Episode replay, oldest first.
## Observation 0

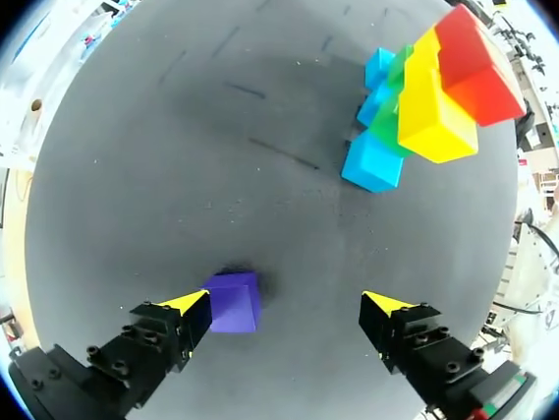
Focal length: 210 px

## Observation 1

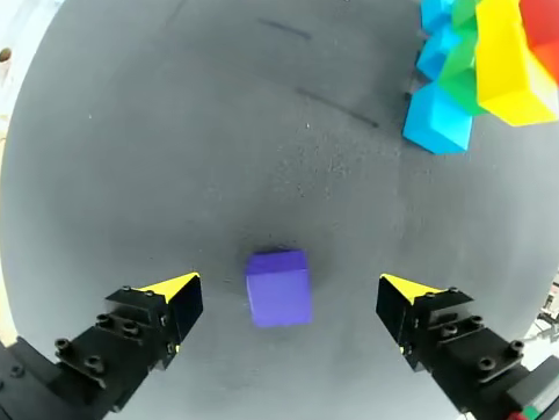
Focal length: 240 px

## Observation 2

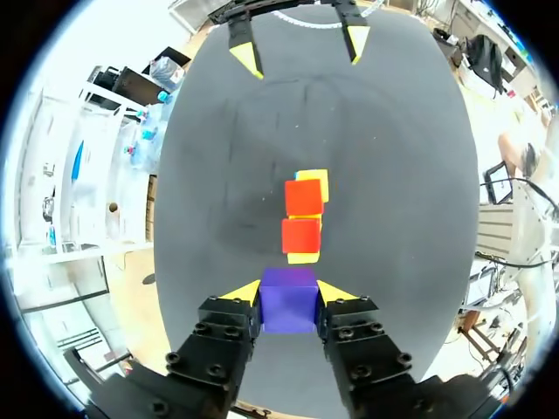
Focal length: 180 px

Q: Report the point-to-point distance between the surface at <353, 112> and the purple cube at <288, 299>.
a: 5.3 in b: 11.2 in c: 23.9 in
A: b
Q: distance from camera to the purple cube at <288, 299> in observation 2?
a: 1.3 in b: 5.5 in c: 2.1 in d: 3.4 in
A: d
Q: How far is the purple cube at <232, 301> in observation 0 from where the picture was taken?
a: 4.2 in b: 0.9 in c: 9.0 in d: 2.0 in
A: a
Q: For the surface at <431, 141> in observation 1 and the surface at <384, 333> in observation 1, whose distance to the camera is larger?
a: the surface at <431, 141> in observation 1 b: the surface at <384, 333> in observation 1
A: b
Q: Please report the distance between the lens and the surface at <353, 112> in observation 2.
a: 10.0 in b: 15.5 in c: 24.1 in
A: a
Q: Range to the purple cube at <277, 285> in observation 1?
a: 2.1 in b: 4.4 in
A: b
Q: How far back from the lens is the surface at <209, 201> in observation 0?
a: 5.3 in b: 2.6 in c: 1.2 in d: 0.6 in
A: a
